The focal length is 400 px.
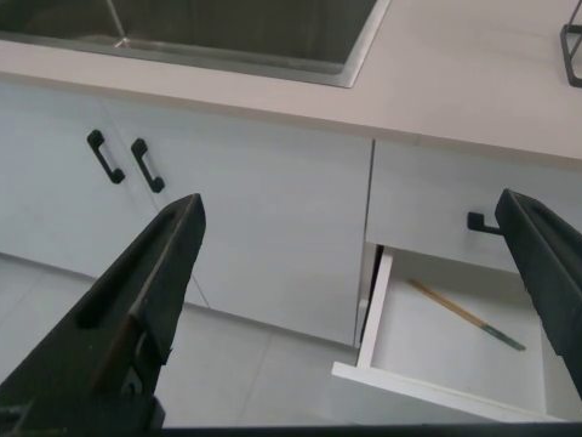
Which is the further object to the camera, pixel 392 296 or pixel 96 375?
pixel 392 296

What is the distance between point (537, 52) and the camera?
1.527 ft

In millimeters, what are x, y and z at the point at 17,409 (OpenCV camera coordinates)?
(-43, 30, 65)

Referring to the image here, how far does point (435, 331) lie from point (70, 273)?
3.120ft

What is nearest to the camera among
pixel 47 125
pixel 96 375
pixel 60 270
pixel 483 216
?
pixel 96 375

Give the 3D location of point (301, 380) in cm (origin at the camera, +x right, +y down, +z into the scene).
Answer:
(2.2, 37.0, 89.3)

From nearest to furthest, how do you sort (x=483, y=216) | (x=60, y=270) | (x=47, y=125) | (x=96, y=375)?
(x=96, y=375) < (x=483, y=216) < (x=47, y=125) < (x=60, y=270)

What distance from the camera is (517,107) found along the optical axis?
0.40 meters

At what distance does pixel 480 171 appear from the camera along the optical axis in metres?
0.41

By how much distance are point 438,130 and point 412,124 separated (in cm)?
2.6

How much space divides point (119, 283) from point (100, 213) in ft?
2.39

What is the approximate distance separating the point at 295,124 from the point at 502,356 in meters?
0.51

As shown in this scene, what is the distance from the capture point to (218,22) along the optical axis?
2.593 feet

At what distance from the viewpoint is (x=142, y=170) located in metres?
0.58

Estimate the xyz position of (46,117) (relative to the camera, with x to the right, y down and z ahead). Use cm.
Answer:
(-34.2, -14.2, 57.6)

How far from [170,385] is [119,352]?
3.080 feet

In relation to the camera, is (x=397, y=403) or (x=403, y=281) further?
(x=403, y=281)

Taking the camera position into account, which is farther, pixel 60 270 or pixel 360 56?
pixel 60 270

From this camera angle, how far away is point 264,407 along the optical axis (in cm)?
86.4

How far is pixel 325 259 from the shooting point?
63.3cm

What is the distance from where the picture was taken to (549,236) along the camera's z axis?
0.10 meters

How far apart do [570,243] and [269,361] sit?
2.957ft

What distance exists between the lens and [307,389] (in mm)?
879
